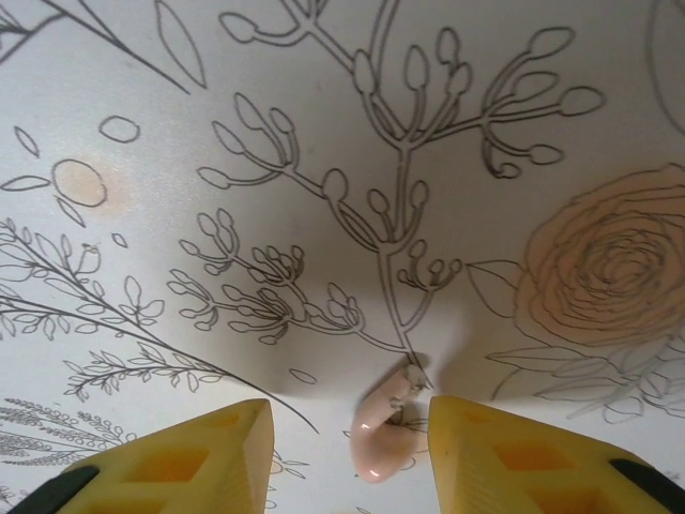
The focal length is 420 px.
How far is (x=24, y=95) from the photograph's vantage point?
6.3 cm

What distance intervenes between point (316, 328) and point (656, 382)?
0.075 m

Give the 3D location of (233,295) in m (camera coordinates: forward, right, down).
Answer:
(0.083, -0.022, 0.008)

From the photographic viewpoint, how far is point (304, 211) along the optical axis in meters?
0.071

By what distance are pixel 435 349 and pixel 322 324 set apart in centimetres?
2.4

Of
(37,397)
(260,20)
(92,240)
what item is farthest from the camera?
(37,397)

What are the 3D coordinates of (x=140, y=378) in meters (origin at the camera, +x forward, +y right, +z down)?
(0.099, -0.049, 0.029)

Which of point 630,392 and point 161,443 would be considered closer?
point 161,443

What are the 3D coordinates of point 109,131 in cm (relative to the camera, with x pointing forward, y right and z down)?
(6.5, -3.7, -2.0)

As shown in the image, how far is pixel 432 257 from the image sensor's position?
0.246ft

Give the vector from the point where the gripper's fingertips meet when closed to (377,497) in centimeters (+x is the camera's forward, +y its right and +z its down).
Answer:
(3.2, 0.8, 3.7)

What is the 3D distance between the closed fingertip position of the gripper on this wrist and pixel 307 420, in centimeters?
1.7

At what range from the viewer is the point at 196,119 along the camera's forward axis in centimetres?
6.3

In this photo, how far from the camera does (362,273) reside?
0.256ft

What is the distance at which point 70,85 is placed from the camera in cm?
6.1

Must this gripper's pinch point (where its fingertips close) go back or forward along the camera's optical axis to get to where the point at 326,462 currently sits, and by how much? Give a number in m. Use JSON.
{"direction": "forward", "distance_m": 0.022}

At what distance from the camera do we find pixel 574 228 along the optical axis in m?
0.070

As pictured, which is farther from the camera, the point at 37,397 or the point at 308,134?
the point at 37,397

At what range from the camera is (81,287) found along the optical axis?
0.084 meters

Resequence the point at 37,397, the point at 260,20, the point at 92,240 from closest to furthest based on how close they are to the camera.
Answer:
the point at 260,20
the point at 92,240
the point at 37,397

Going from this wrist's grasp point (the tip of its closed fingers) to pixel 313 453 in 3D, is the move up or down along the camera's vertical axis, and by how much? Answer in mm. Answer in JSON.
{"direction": "down", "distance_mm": 18}

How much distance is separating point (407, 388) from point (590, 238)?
0.050 m

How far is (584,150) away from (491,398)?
0.195 feet

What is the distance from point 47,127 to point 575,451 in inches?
3.85

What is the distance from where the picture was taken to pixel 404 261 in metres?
0.076

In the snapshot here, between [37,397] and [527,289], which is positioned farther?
[37,397]

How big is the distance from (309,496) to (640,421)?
3.64 inches
